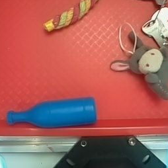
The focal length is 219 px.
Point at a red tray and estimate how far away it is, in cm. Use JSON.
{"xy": [67, 69], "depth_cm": 29.1}
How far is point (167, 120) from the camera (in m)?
0.282
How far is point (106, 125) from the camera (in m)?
0.272
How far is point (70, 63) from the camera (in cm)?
29.2
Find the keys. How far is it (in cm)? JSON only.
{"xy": [159, 22], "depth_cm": 29.4}
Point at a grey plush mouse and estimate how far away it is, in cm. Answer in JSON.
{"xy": [153, 66], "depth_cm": 25.9}
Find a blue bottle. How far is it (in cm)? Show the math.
Position in the image: (53, 114)
Edge pixels: (6, 119), (96, 110)
Size in pixels = √((96 - 6)² + (119 - 110)²) = 90 px
True size ≈ 11.4 cm
Distance = focal length · true size / size in pixels = 219 · 11.4 / 90 = 27.7 cm
